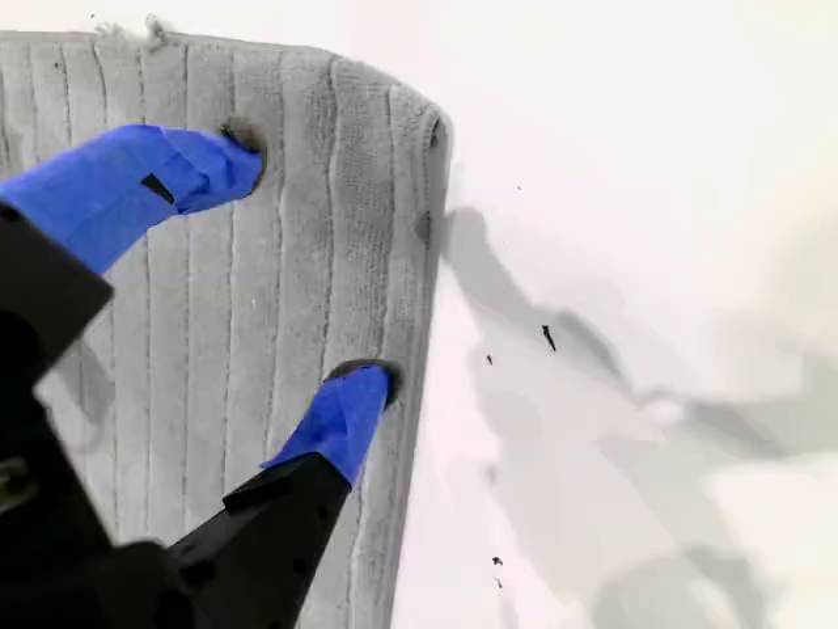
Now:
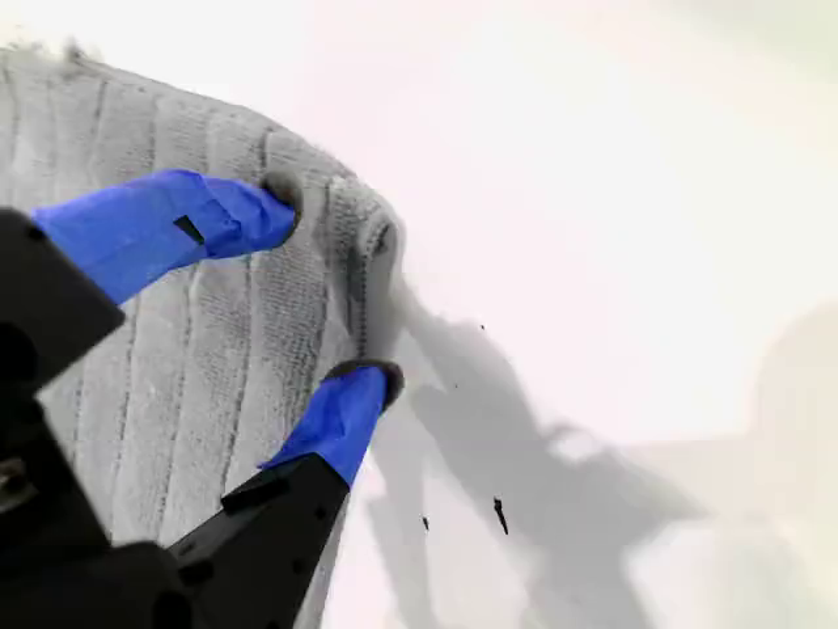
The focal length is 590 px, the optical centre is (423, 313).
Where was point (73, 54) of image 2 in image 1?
[157, 29]
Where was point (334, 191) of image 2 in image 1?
[393, 99]
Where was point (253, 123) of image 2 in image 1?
[318, 56]
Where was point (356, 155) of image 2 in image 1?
[407, 69]
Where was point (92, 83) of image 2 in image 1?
[176, 51]
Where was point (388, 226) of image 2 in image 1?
[437, 121]
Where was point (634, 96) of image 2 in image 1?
out of view
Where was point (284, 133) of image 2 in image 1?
[345, 59]
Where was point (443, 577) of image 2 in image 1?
[514, 400]
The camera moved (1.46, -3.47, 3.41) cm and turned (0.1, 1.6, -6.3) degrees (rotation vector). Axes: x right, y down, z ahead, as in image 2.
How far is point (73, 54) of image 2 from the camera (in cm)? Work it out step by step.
Same point in image 1: (157, 29)
Lens distortion: small
Without the rotation = (157, 29) rotated by (-0.1, -1.6, 6.3) degrees = (171, -2)
Parallax in x = 171 − 73 = 98 px
Pixels from centre = 171 − 423 = -252 px
Depth = (focal length × move right − pixels from centre × move ahead) / parallax = (590 × 1.46 − (-252) × 3.41) / 98 = (861.4 − (-859.32)) / 98 = 1720.72 / 98 = 17.6 cm
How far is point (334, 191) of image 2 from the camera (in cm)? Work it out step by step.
Same point in image 1: (393, 99)
Lens distortion: small
Without the rotation = (393, 99) rotated by (-0.1, -1.6, 6.3) degrees = (400, 97)
Parallax in y = 97 − 191 = -94 px
Pixels from centre = 97 − 313 = -216 px
Depth = (focal length × move down − pixels from centre × move ahead) / parallax = (590 × (-3.47) − (-216) × 3.41) / (-94) = (-2047.3 − (-736.56)) / (-94) = -1310.74 / (-94) = 13.9 cm
